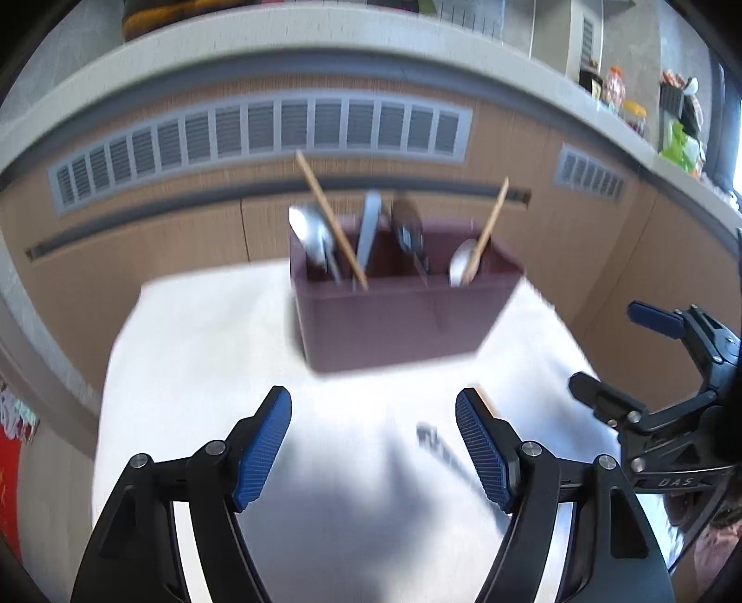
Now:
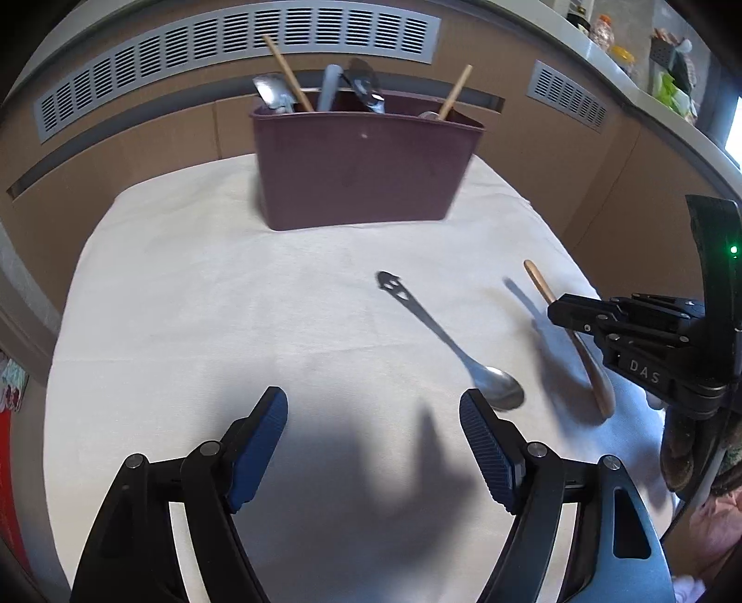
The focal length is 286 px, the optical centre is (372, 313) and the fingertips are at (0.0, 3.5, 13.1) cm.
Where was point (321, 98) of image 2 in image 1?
[361, 239]
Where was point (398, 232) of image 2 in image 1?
[434, 377]
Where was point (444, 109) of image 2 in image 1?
[480, 243]
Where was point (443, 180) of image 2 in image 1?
[479, 326]
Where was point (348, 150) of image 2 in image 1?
[392, 320]
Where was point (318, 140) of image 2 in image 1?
[361, 313]
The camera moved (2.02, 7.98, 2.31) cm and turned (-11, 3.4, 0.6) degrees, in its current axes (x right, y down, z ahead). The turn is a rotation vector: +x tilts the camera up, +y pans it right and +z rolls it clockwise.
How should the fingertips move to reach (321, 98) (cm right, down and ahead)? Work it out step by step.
In image 1: (361, 239)
Lens distortion: too large to triangulate
Depth by eye ≈ 19.2 cm
Right of the camera ≈ -4.4 cm
Down from the camera ≈ -18.6 cm
Offset = (right, down, depth) − fingertips = (-4.4, -18.6, 19.2) − (0.0, 3.5, 13.1) = (-4.4, -22.1, 6.1) cm
Between the fingers? no
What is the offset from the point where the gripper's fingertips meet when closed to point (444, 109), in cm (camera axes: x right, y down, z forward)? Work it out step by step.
In image 1: (480, 243)
Lens distortion: too large to triangulate
Depth by eye ≈ 22.1 cm
Right of the camera ≈ 7.1 cm
Down from the camera ≈ -20.1 cm
Offset = (right, down, depth) − fingertips = (7.1, -20.1, 22.1) − (0.0, 3.5, 13.1) = (7.1, -23.6, 9.0) cm
Between the fingers? no
